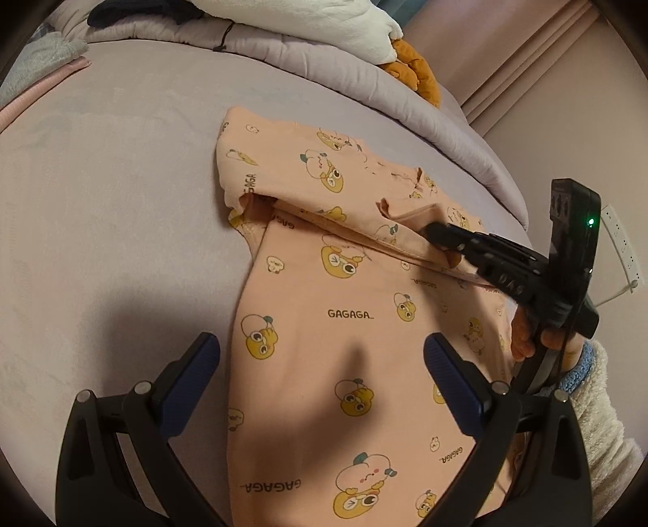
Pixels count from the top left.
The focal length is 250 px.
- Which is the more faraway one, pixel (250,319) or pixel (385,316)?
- Pixel (385,316)
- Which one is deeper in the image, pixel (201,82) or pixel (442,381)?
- Pixel (201,82)
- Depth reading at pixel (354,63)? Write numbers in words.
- Three hundred sixty-eight millimetres
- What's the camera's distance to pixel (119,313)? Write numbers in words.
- Ninety-six millimetres
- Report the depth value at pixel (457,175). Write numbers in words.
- Five hundred one millimetres
